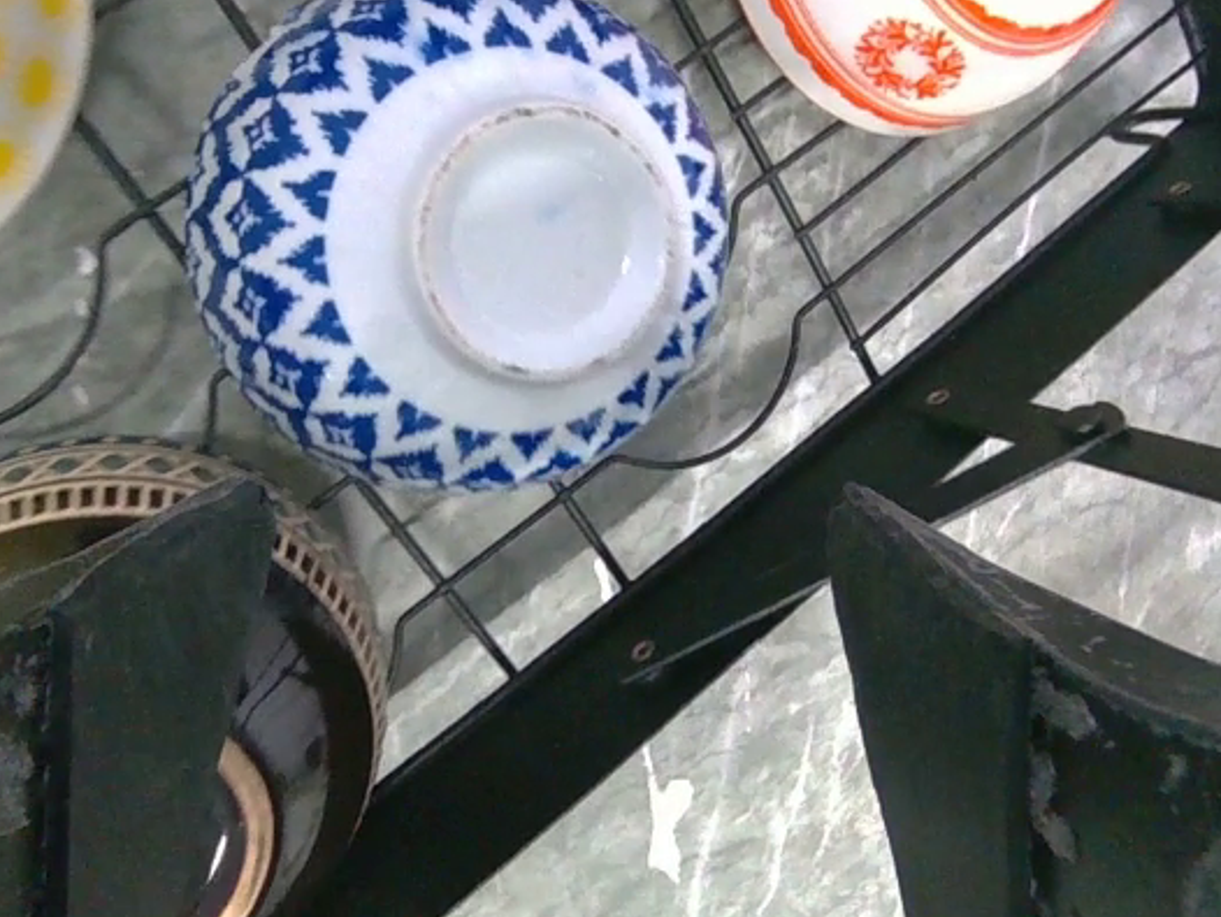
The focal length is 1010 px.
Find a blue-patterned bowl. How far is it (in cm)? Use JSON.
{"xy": [456, 207], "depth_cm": 17.0}
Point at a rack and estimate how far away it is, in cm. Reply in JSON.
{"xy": [955, 293], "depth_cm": 31.1}
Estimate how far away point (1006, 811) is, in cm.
8.6
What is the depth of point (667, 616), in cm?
23.5
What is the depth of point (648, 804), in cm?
29.8
